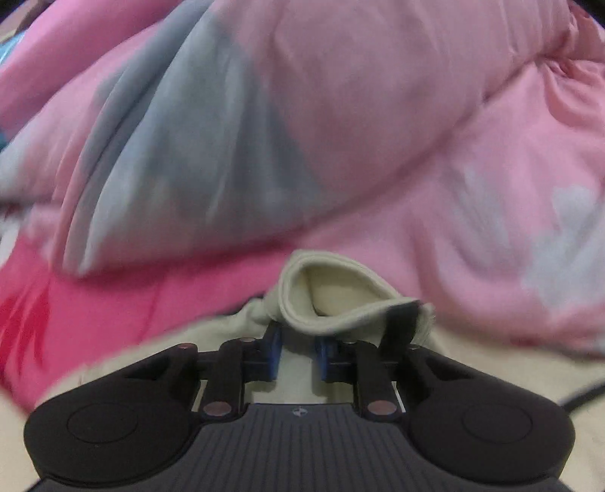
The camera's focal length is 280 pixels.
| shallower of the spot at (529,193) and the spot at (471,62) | the spot at (471,62) |
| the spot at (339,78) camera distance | 13.2cm |
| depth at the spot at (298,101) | 13.8cm |
